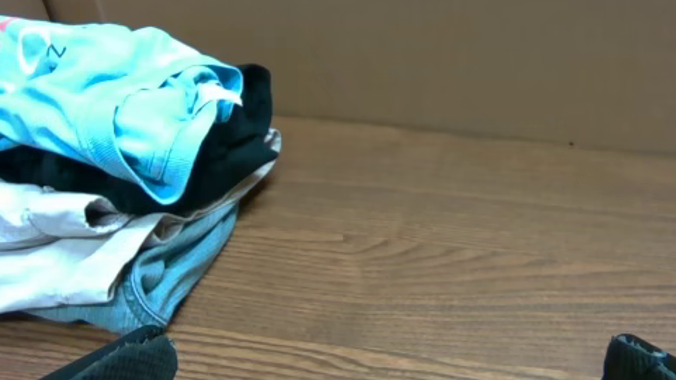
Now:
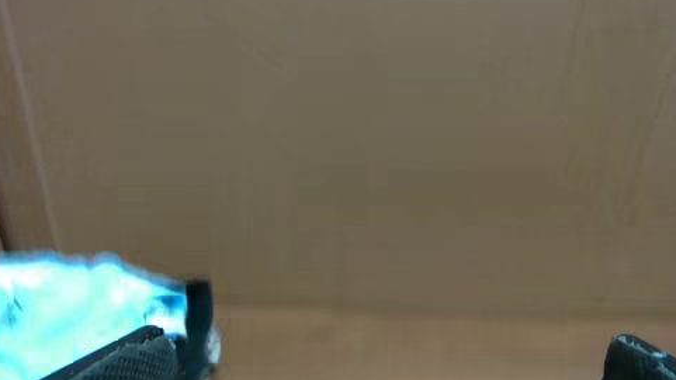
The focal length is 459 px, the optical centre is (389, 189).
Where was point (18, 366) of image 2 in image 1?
[56, 105]
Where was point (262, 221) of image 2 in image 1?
[326, 18]
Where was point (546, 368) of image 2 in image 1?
[646, 201]
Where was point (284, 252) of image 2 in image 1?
[351, 58]
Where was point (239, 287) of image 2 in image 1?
[301, 98]
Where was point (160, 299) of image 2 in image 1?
[213, 68]
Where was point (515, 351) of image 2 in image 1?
[609, 182]
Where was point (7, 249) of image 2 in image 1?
hidden
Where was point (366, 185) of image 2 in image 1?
out of view
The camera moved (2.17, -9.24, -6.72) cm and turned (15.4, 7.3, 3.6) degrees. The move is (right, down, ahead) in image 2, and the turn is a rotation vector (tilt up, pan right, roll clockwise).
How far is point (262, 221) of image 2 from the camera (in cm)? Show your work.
In image 1: (326, 18)
Lens distortion: small
With the camera's turn undone = (326, 18) rotated by (-15.4, -7.3, -3.6) degrees = (264, 152)
Shift in y = 152 - 221 = -69 px
Pixels from centre = 152 - 189 = -37 px
Depth = (focal length × move down - pixels from centre × move ahead) / shift = (459 × (-9.24) - (-37) × (-6.72)) / (-69) = (-4241.16 - 248.64) / (-69) = -4489.8 / (-69) = 65.1 cm
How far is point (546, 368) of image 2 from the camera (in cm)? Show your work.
In image 1: (646, 201)
Lens distortion: small
With the camera's turn undone = (646, 201) rotated by (-15.4, -7.3, -3.6) degrees = (586, 309)
Shift in y = 309 - 368 = -59 px
Pixels from centre = 309 - 189 = 120 px
Depth = (focal length × move down - pixels from centre × move ahead) / shift = (459 × (-9.24) - 120 × (-6.72)) / (-59) = (-4241.16 - (-806.4)) / (-59) = -3434.76 / (-59) = 58.2 cm
